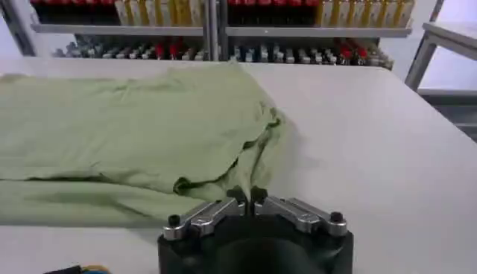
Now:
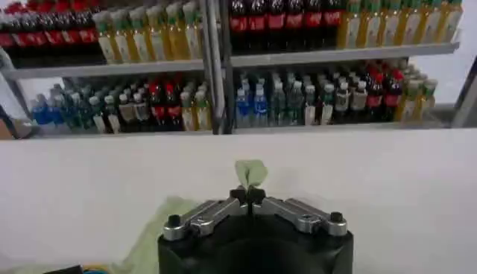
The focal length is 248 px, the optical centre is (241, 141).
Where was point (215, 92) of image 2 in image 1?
[212, 56]
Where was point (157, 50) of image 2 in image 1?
[165, 16]
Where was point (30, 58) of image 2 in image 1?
[53, 14]
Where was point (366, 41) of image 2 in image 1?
[338, 22]
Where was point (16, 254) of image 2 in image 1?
[104, 96]
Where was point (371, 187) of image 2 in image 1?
[291, 84]
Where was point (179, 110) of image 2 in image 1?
hidden
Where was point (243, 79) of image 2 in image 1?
[236, 48]
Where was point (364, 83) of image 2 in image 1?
[334, 58]
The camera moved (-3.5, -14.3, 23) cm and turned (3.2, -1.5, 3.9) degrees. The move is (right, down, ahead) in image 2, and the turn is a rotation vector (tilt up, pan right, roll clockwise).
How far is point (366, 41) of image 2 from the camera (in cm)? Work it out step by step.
Same point in image 1: (338, 22)
Lens distortion: small
Without the rotation = (338, 22) rotated by (-3.2, 1.5, -3.9) degrees = (335, 31)
Shift in x = 335 - 366 = -31 px
Pixels from centre = 335 - 241 = 94 px
Depth = (focal length · move right - pixels from centre · move ahead) / shift = (248 · (-3.5) - 94 · 23) / (-31) = (-868 - 2162) / (-31) = -3030 / (-31) = 97.7 cm
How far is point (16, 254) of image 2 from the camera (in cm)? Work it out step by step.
Same point in image 1: (104, 96)
Lens distortion: small
Without the rotation = (104, 96) rotated by (-3.2, 1.5, -3.9) degrees = (111, 120)
Shift in y = 120 - 254 = -134 px
Pixels from centre = 120 - 141 = -21 px
Depth = (focal length · move down - pixels from centre · move ahead) / shift = (248 · (-14.3) - (-21) · 23) / (-134) = (-3546.4 - (-483)) / (-134) = -3063.4 / (-134) = 22.9 cm
